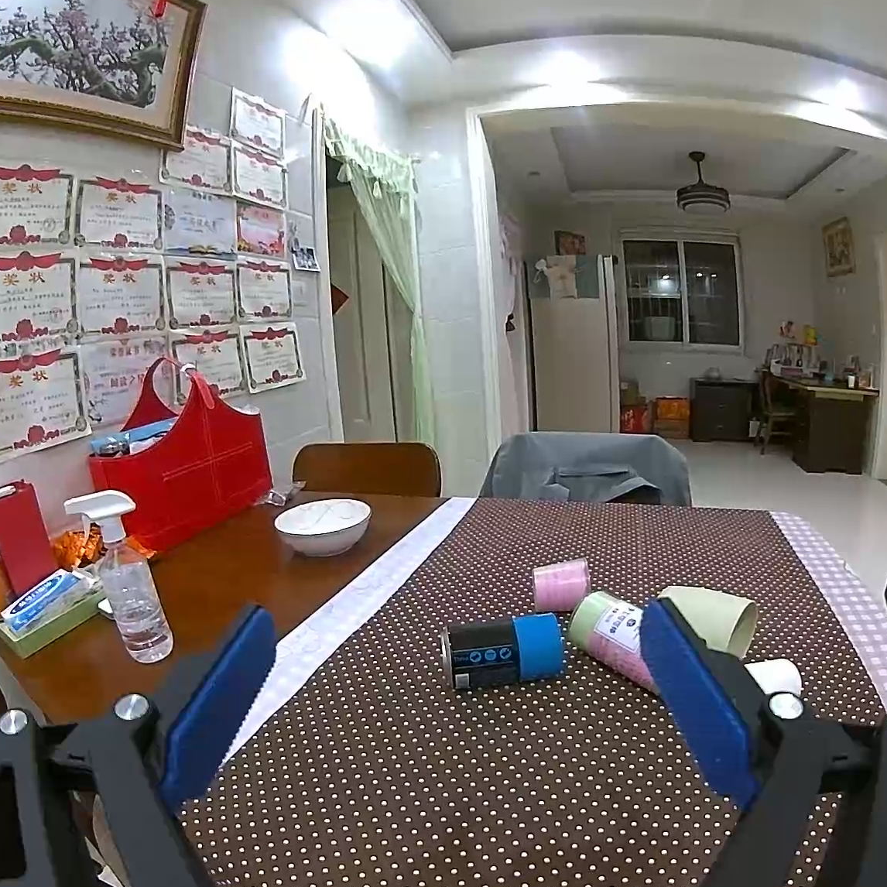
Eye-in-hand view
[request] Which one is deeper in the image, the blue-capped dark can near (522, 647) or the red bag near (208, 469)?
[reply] red bag
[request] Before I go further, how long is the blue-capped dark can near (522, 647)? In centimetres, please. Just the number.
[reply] 11.3
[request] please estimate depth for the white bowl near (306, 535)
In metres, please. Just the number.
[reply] 0.732
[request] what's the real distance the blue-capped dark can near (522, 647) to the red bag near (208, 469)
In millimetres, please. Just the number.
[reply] 788
